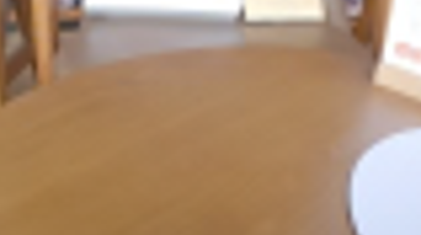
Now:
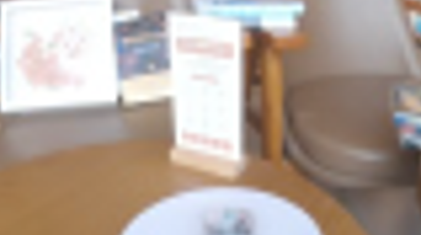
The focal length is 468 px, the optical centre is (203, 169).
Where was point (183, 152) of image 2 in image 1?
[395, 72]
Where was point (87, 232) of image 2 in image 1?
[283, 172]
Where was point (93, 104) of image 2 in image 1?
[205, 13]
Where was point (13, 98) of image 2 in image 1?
out of view
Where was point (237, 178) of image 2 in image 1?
out of view
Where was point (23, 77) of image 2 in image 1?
out of view
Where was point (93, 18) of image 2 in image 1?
out of view
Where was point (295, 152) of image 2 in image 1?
out of view
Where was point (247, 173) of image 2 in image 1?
out of view
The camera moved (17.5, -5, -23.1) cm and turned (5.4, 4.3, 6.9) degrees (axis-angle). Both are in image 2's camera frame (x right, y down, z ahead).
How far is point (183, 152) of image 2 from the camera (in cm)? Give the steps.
In image 1: (395, 72)
Lens distortion: too large to triangulate
Depth: about 68.4 cm
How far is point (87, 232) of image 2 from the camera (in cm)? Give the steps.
In image 1: (283, 172)
Lens distortion: small
Without the rotation = (283, 172) rotated by (-5.4, -4.3, -6.9) degrees = (250, 208)
Parallax in x = 250 - 87 = 163 px
Pixels from centre = 250 - 203 = 47 px
Depth = (focal length * move right - pixels from centre * move ahead) / parallax = (468 * 17.5 - 47 * (-23.1)) / 163 = (8190 - (-1085.7)) / 163 = 9275.7 / 163 = 56.9 cm
